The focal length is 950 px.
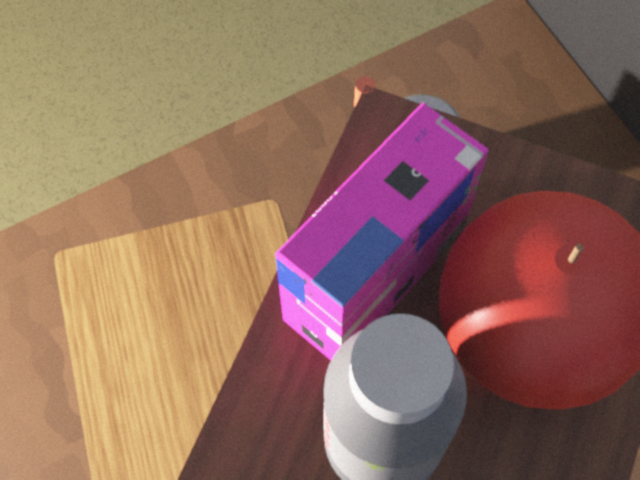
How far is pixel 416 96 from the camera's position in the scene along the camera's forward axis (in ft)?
2.671

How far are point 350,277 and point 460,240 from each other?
4.9cm

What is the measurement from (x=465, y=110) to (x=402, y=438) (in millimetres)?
700

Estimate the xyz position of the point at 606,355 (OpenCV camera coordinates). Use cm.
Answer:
(9.5, 3.8, 31.4)

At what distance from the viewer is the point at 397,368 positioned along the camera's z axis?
0.276m

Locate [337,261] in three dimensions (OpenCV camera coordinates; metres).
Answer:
(0.006, 0.007, 0.320)

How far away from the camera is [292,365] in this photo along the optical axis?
37.7 cm

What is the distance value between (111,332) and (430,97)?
1.152 ft

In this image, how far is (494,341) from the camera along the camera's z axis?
1.052 ft

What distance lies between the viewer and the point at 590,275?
313 millimetres

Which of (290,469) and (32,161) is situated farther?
(32,161)

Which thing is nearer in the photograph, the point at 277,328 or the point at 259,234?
the point at 277,328

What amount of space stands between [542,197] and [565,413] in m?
0.089

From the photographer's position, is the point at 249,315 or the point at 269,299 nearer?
the point at 269,299

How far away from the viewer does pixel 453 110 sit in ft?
2.654

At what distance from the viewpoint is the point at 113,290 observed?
0.873 metres

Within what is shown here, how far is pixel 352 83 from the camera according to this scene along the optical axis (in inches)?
37.99
